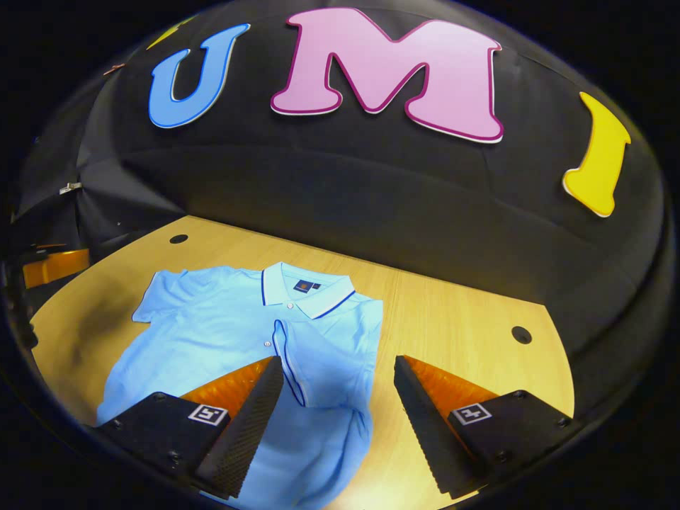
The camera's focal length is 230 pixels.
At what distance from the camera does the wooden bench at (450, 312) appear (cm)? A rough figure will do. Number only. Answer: 36
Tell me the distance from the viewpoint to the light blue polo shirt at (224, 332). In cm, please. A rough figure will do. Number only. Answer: 27
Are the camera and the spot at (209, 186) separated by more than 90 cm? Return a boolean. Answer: false
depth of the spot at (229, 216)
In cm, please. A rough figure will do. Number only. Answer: 53
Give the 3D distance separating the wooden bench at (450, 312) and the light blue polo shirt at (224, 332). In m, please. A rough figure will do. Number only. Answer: 0.37
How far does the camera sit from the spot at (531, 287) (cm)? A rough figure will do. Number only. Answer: 37
